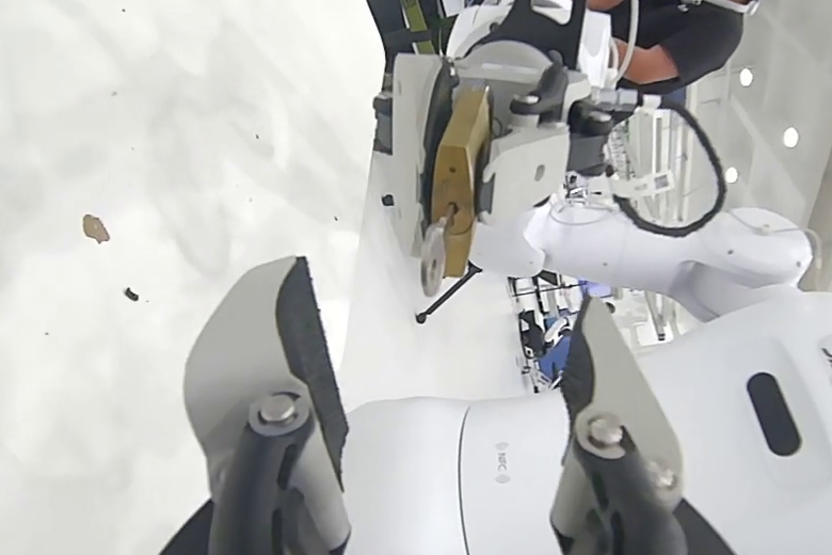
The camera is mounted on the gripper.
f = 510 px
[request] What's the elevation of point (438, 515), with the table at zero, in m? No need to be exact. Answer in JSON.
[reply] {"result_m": 0.06}
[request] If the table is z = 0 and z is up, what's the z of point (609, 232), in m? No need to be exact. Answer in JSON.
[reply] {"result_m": 0.26}
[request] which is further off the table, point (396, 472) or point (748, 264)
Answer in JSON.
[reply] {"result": "point (748, 264)"}
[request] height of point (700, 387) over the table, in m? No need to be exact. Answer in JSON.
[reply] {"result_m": 0.30}
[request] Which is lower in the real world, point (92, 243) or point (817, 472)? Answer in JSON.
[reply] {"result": "point (92, 243)"}
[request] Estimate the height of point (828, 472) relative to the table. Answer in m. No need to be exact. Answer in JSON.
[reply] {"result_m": 0.36}
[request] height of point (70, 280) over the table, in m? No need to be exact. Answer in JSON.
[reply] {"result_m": 0.00}
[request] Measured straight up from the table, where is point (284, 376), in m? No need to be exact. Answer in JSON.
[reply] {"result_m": 0.15}
